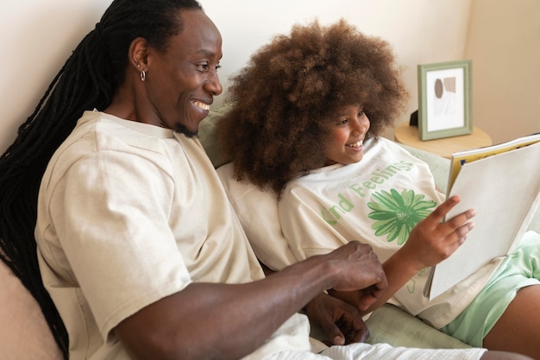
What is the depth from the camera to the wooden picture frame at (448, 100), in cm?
228.7
